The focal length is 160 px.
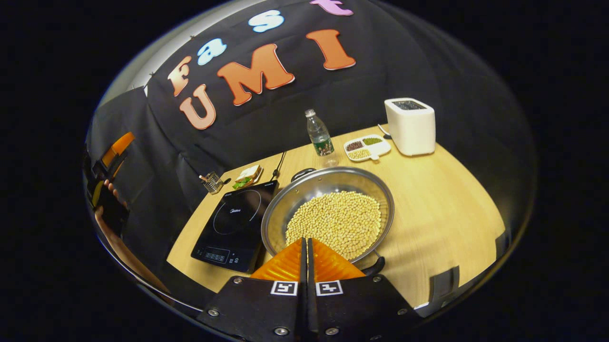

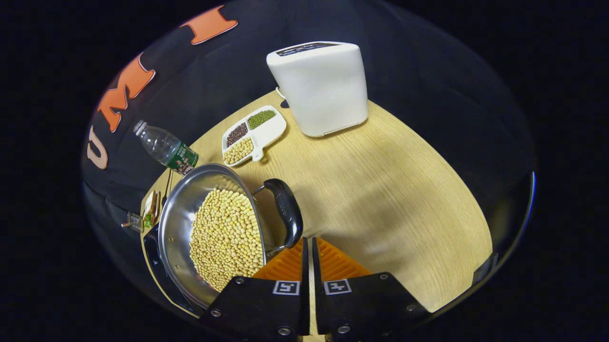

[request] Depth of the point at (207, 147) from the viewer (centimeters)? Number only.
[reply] 38.0
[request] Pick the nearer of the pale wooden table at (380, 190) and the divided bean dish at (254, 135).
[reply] pale wooden table
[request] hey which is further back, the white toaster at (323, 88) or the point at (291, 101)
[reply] point at (291, 101)
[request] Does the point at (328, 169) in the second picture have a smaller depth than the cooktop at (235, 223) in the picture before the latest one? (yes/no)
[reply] Yes
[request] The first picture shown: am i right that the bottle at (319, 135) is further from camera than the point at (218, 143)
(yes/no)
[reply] No
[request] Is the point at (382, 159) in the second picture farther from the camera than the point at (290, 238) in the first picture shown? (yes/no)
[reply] No
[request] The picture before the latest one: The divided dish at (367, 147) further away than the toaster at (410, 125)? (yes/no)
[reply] Yes
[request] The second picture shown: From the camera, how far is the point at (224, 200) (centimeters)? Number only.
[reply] 22.6
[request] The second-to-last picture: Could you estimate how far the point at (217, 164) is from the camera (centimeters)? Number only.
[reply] 93.8
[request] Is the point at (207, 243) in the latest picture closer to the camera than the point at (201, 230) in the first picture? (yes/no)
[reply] Yes
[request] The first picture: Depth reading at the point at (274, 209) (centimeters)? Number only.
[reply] 31.8
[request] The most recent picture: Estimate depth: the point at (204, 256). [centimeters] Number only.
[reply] 18.4
